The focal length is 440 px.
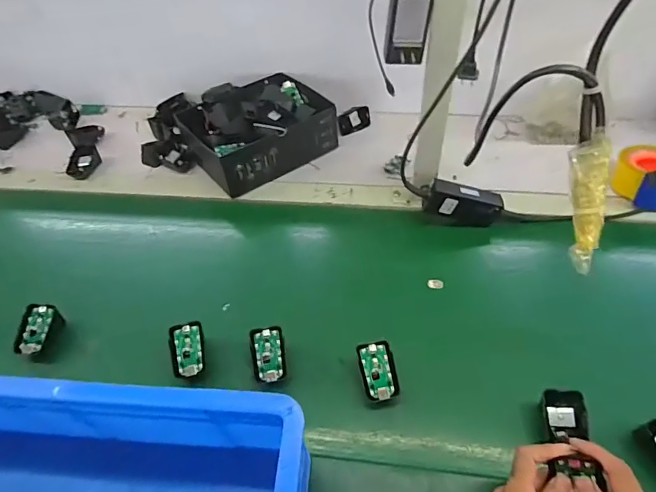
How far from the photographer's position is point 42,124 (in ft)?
3.208

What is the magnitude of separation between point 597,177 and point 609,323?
1141 mm

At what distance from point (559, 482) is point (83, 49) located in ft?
3.566

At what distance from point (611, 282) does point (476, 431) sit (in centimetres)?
53.0

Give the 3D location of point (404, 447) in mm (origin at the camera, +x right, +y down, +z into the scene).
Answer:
(87, 230, 504)

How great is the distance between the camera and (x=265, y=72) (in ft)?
3.362

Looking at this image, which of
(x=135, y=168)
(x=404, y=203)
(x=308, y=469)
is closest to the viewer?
(x=308, y=469)

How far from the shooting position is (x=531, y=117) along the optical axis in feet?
2.653

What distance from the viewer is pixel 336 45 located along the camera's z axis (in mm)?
970

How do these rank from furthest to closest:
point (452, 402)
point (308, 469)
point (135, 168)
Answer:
point (452, 402), point (135, 168), point (308, 469)

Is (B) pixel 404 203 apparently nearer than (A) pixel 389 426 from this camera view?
Yes

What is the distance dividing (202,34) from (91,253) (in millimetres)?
547

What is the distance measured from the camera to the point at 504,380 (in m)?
0.987

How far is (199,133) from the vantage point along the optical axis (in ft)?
2.630

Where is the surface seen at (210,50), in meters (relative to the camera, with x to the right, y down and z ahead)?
(-0.262, -0.434, 0.983)

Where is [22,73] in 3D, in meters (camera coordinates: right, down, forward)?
(-0.680, -0.384, 0.986)

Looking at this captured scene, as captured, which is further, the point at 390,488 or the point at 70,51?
the point at 70,51

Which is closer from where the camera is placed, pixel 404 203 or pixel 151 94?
pixel 404 203

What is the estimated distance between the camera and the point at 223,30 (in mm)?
967

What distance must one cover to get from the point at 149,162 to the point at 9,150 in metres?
0.327

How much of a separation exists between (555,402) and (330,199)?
45.0 centimetres

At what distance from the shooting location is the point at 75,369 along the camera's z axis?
618 mm

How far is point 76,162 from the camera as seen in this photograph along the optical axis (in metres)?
0.850
